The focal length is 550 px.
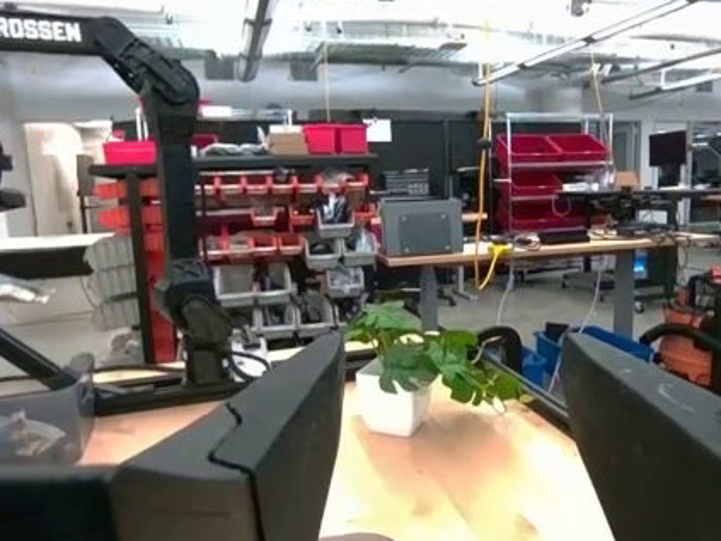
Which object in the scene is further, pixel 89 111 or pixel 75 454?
pixel 89 111

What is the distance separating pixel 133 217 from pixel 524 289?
307.7 centimetres

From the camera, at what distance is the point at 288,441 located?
0.070 metres

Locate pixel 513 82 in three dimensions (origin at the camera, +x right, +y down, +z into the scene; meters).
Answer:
(1.468, -1.787, 5.124)

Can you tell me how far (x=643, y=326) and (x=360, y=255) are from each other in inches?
75.98

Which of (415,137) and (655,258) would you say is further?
(415,137)

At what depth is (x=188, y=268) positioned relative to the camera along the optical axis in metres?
0.696

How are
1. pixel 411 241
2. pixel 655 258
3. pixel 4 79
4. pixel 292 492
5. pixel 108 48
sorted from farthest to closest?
pixel 4 79 > pixel 655 258 > pixel 411 241 > pixel 108 48 > pixel 292 492

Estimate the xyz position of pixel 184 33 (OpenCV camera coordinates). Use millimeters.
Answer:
(-1456, -1982, 4672)

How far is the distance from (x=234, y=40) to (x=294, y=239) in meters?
3.125

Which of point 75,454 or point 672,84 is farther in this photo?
point 672,84

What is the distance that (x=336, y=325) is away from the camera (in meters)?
2.370

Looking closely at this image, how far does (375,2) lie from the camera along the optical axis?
4251mm

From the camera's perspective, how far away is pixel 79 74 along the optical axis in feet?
15.407

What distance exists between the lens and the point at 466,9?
170.52 inches

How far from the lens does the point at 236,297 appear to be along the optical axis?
231.0 centimetres

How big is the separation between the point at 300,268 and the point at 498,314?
67.72 inches

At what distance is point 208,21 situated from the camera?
4651 mm

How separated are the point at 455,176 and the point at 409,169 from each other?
1.400 ft

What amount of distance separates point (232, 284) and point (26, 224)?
3.129 meters

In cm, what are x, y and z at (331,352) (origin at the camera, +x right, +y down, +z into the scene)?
(-0.5, 1.4, 9.5)

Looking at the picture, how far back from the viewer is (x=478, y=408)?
63.3cm

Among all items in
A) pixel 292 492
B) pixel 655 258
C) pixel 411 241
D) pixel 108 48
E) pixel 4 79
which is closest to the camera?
pixel 292 492
